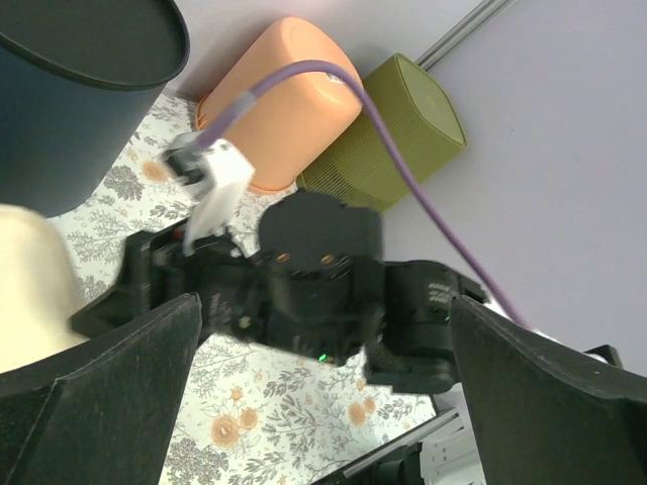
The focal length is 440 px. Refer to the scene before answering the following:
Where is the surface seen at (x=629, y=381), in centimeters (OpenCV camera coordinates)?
(5.4, 2.4, 7.4)

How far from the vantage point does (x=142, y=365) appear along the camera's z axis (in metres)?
0.104

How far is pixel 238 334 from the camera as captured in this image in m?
0.282

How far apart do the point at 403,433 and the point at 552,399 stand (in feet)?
2.651

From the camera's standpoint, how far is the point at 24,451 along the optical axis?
2.54 inches

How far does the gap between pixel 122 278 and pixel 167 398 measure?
178 mm

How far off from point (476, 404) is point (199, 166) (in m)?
0.208

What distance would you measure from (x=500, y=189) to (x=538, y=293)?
22.2cm

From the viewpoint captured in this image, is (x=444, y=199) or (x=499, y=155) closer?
(x=499, y=155)

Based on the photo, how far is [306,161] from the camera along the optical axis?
81.9 centimetres

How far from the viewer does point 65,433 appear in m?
0.074

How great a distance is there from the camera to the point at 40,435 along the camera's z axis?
6.8 cm

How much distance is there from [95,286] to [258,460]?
318 mm

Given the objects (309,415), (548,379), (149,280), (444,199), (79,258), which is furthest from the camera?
(444,199)

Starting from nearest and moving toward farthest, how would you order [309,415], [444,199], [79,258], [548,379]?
1. [548,379]
2. [79,258]
3. [309,415]
4. [444,199]

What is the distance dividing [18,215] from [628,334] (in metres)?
0.879

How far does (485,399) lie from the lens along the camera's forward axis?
0.373 ft

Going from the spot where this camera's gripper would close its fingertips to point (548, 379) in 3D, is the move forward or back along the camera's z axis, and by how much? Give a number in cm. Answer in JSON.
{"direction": "back", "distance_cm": 6.8}

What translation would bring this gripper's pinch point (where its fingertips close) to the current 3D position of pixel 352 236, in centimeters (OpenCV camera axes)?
(1.4, -2.3, 7.3)

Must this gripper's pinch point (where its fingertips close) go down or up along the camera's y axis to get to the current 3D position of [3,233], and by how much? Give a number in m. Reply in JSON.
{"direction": "up", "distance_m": 0.027}

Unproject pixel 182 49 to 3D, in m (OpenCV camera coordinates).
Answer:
(-0.155, -0.213, 0.481)

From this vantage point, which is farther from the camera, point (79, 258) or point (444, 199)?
point (444, 199)

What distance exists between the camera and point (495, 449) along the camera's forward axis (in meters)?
0.107

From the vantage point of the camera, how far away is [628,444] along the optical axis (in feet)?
0.194

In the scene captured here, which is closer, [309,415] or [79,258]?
[79,258]

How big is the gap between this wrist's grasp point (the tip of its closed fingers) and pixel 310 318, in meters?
0.095

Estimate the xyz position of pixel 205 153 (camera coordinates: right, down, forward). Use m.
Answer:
(-0.073, -0.056, 0.272)
